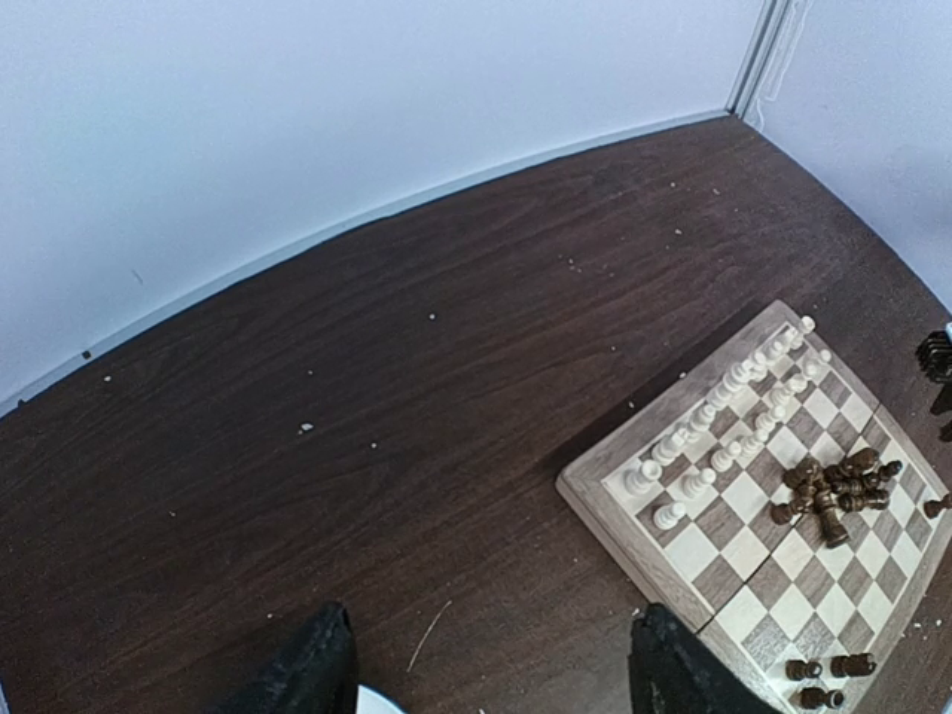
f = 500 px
How far is the board near x=670, y=399 from the end effector fingertips, in cm?
Answer:
30.4 centimetres
